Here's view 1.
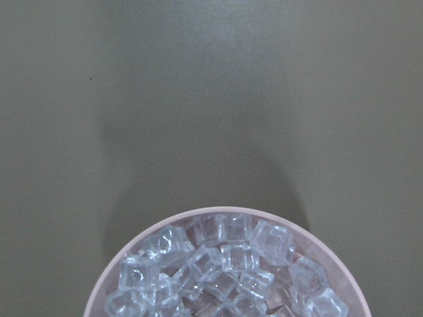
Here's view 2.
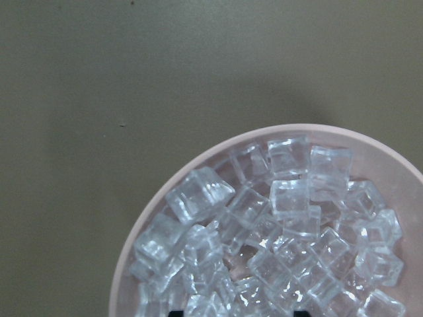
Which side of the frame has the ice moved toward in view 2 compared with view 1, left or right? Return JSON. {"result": "left"}
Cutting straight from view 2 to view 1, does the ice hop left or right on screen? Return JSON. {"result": "right"}
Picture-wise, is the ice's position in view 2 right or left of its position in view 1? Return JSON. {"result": "left"}
